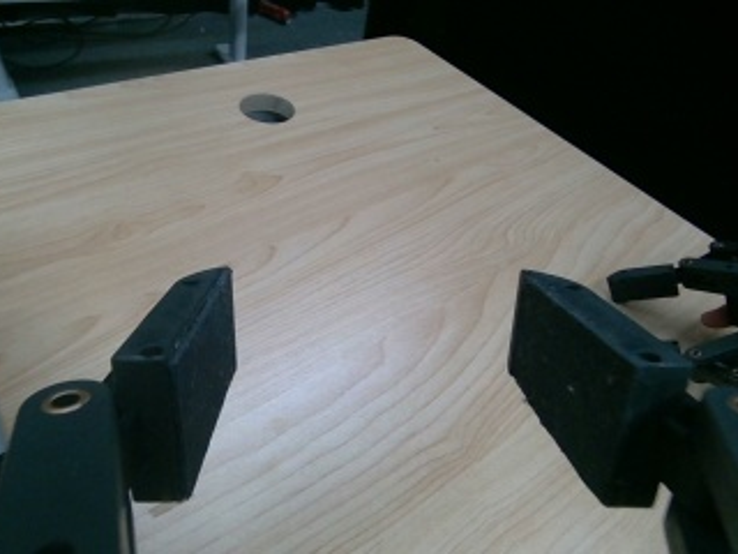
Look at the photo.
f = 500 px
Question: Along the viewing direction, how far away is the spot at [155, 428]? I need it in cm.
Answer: Approx. 6.9 cm.

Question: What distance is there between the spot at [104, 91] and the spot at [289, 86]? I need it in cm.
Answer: Approx. 16.5 cm.

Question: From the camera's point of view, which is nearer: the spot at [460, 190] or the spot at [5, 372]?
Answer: The spot at [5, 372].

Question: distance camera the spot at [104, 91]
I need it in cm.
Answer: Approx. 40.7 cm.

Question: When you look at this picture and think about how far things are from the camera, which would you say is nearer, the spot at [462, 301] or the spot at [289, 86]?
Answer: The spot at [462, 301].

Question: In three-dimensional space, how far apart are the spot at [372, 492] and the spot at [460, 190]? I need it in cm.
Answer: Approx. 26.1 cm.

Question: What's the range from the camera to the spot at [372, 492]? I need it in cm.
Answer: Approx. 24.0 cm.

